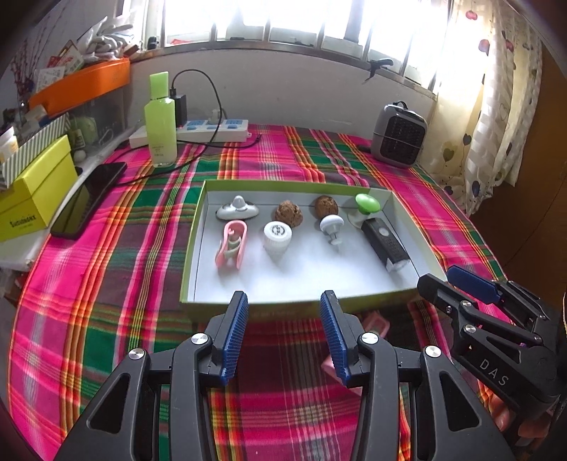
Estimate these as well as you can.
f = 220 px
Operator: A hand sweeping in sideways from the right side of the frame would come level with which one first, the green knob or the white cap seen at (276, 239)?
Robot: The green knob
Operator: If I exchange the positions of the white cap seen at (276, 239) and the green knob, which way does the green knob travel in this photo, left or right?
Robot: Left
